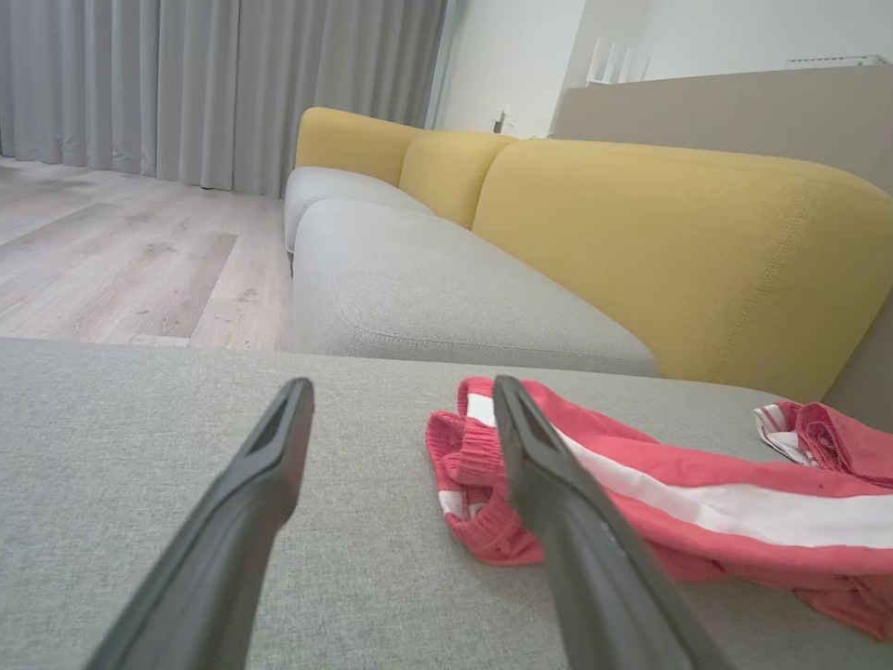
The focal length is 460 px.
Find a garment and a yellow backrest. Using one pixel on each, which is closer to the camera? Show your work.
Garment: pixel (860, 531), depth ≈ 19.3 cm
Yellow backrest: pixel (732, 249), depth ≈ 69.3 cm
Compare the depths: 19.3 < 69.3
Closer to the camera: garment
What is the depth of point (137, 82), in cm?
293.1
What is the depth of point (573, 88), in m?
1.665
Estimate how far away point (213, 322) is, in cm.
127.8
